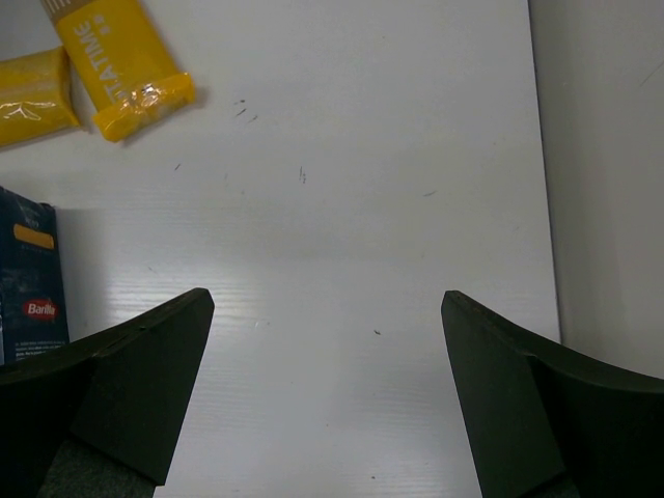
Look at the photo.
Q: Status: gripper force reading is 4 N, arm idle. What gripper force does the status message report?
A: The reported gripper force is 4 N.
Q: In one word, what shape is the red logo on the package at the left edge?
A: Oval
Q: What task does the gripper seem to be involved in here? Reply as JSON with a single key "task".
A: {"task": "handling packaged items on a white surface"}
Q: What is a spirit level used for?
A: Checking if surfaces are level
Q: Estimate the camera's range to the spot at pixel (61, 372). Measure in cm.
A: 7.4cm
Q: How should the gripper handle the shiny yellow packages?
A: Grip them gently so the thin wrapping doesn't tear or get crushed.
